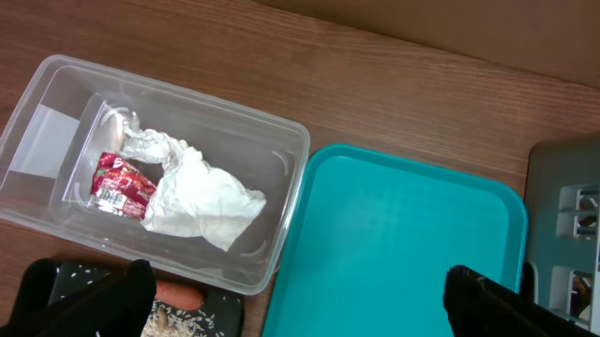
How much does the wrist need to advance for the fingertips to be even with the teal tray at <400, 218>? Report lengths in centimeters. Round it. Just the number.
27

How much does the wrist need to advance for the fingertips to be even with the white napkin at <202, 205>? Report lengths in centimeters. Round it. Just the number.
25

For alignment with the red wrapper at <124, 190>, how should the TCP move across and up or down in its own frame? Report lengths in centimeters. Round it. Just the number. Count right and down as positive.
(-22, 12)

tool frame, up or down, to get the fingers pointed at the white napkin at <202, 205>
down

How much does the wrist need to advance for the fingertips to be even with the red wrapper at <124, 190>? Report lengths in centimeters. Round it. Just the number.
26

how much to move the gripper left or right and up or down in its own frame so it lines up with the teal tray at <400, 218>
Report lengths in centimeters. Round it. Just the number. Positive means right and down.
(14, 17)

